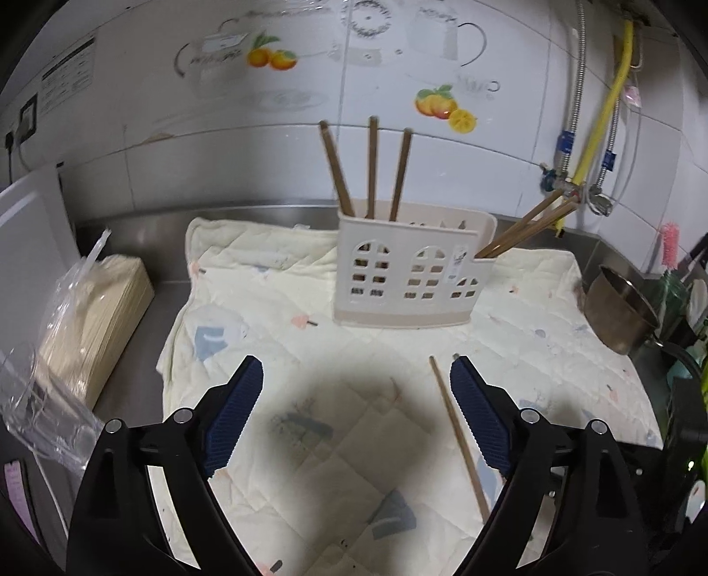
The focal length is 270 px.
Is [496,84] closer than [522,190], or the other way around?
[496,84]

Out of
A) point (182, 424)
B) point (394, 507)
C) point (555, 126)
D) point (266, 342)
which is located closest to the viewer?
point (182, 424)

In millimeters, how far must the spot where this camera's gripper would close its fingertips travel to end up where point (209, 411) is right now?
76

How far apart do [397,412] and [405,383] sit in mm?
37

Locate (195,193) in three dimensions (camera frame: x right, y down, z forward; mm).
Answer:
(-238, -136, 335)

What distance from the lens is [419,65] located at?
26.9cm

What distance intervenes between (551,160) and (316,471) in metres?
0.58

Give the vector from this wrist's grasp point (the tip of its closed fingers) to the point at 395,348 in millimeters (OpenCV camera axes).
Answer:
(46, 38, 187)

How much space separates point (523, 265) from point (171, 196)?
0.62m

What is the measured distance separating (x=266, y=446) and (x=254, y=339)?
13.1 cm

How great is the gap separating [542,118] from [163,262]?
678 mm

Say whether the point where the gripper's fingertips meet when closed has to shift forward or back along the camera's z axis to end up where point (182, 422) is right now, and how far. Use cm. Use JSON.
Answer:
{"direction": "back", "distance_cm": 6.8}

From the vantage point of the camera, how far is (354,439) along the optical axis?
8.73 inches

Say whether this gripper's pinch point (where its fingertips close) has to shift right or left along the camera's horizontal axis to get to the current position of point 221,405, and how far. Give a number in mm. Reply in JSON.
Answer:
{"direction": "left", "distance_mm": 43}

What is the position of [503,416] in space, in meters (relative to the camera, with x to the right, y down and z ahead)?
(0.046, 0.041, 0.069)

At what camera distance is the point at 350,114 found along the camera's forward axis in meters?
0.31

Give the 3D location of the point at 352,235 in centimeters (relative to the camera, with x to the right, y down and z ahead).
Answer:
(-0.4, -5.0, 26.7)

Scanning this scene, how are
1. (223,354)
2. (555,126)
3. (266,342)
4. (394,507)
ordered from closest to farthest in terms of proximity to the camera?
(394,507) < (223,354) < (266,342) < (555,126)

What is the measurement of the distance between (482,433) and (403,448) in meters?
0.17

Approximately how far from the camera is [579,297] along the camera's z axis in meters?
0.45

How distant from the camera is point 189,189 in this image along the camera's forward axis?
0.33 metres

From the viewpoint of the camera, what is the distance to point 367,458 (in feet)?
0.68

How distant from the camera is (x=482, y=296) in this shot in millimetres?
417

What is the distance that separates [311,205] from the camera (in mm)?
353

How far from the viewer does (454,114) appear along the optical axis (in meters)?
0.32

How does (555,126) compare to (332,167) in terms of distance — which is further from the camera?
(555,126)

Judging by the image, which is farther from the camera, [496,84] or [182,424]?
[496,84]
